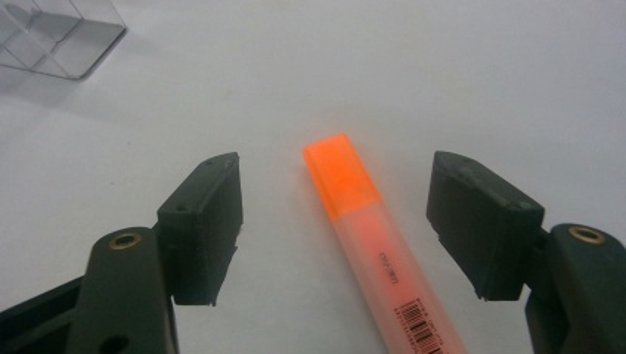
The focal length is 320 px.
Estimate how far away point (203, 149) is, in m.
0.178
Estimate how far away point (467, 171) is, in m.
0.087
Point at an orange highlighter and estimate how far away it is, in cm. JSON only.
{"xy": [415, 328], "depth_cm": 11.4}
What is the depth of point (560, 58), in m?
0.194
